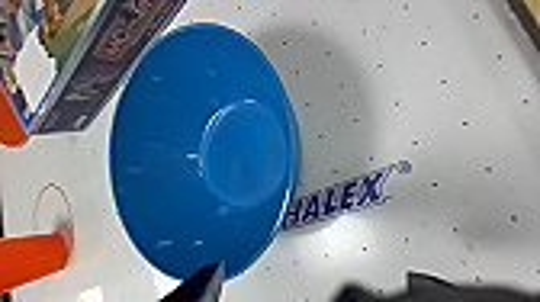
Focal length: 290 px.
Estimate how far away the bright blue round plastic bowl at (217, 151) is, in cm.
22.7
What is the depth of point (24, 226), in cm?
48.6
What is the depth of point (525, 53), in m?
0.137
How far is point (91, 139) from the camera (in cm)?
36.7
